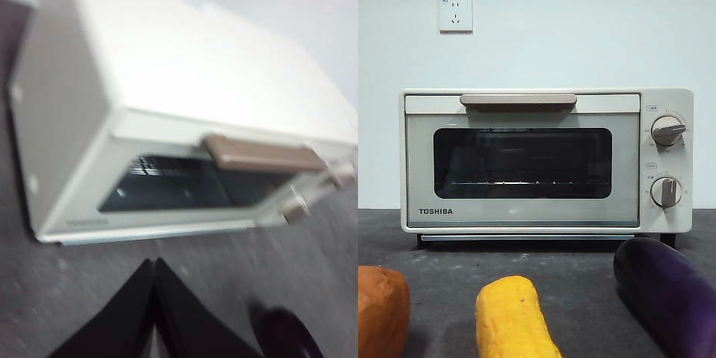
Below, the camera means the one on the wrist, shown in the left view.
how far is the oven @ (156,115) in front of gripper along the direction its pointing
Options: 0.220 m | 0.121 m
0.121 m
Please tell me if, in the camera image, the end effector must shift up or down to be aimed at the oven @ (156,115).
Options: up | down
up
